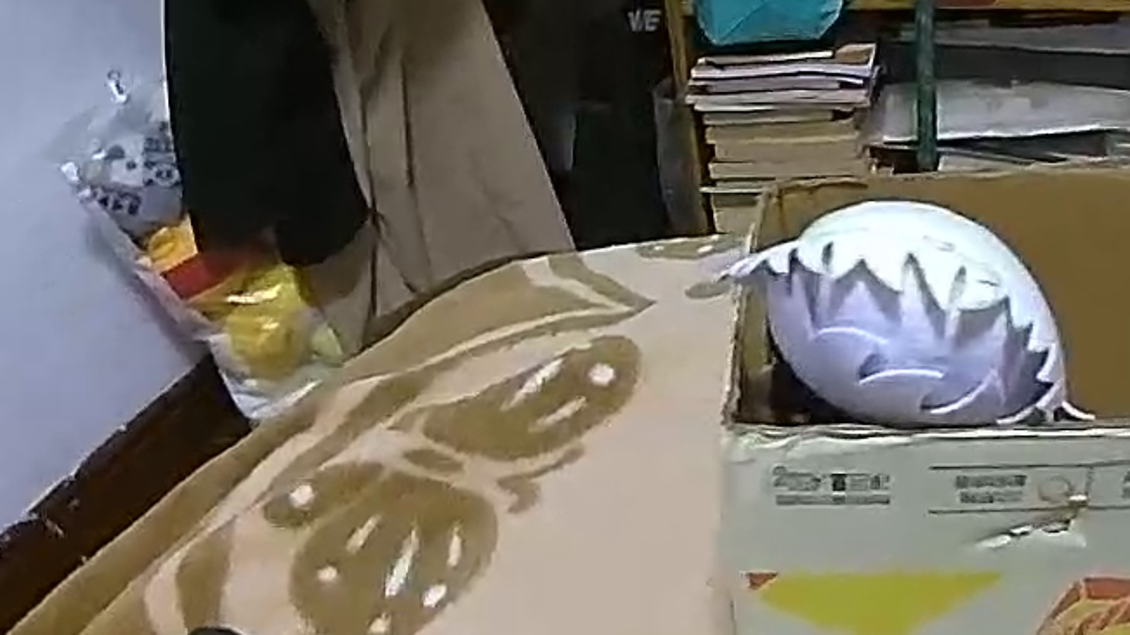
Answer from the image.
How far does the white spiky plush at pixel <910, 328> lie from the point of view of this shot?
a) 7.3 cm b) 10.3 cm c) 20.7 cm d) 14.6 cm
c)
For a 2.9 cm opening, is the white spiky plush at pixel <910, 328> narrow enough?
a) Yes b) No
b)
